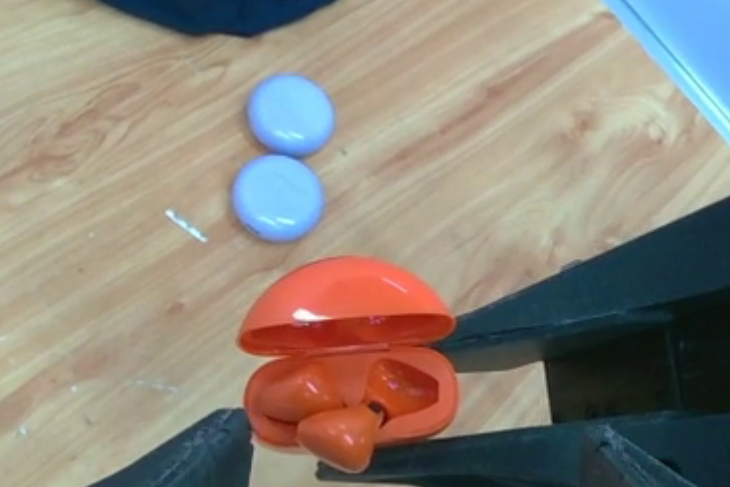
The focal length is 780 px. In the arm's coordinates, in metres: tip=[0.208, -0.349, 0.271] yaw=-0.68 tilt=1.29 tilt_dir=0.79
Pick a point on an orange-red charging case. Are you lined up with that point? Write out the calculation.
Orange-red charging case: at (340, 312)
Spot straight below the gripper: (373, 461)
Gap right in the image ≈ -0.014 m
Gap up in the image ≈ 0.026 m
Image right, in the arm's axes = (cos(yaw), sin(yaw)) = (cos(-0.68), sin(-0.68)) = (0.778, -0.629)
Image up, in the arm's axes = (-sin(yaw), cos(yaw)) = (0.629, 0.778)
Move = gap right * image right + gap up * image up = -0.014 * (0.778, -0.629) + 0.026 * (0.629, 0.778) = (0.005, 0.029) m
New position = tip + move = (0.208, -0.349) + (0.005, 0.029) = (0.213, -0.320) m
Distance to move = sqrt(0.005^2 + 0.029^2) = 0.029 m
Lined up (within 0.02 m)? 0.029 >= 0.02, so no
